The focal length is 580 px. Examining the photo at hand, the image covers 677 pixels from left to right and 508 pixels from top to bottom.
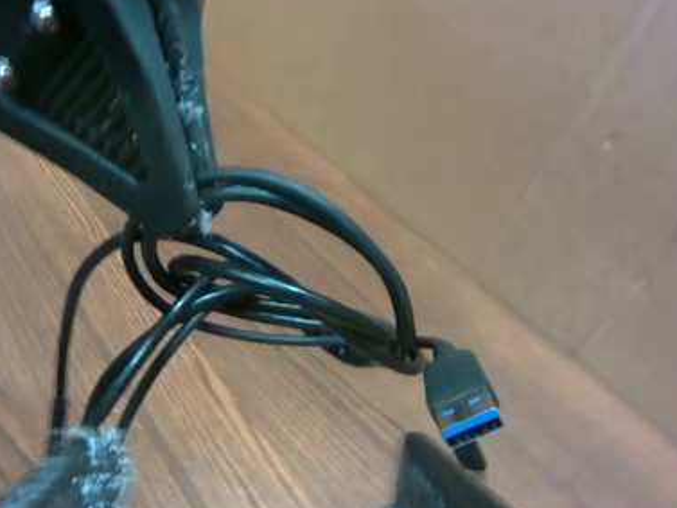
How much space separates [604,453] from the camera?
596 mm

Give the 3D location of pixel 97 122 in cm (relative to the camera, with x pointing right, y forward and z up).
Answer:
(-6.4, 14.7, 3.5)

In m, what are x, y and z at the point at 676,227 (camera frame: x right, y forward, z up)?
(0.317, 0.594, 0.026)

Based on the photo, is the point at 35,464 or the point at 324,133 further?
the point at 324,133

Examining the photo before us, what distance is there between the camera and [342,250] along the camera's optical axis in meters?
0.723

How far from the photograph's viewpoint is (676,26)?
560 millimetres

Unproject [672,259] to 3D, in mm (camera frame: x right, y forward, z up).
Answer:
(318, 603, -5)

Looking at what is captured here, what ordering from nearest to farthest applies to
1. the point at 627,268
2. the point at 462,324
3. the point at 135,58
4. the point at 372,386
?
the point at 135,58 → the point at 372,386 → the point at 627,268 → the point at 462,324

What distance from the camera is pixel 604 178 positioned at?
0.631 metres

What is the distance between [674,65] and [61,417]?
0.615 metres

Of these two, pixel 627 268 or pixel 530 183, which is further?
pixel 530 183

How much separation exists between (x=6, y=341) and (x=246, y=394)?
21.3 centimetres

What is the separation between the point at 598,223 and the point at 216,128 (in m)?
0.530

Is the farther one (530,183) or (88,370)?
(530,183)

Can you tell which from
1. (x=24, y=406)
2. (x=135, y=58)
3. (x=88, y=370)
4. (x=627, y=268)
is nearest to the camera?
(x=135, y=58)

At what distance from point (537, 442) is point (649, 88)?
35.0cm

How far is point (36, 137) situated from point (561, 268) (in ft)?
2.058

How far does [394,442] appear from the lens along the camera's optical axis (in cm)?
52.2

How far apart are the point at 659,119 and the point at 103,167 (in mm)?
576

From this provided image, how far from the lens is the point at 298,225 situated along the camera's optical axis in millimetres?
736

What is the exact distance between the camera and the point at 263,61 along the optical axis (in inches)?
37.67

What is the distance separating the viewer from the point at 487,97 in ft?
2.290

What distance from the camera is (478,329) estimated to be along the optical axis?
684mm
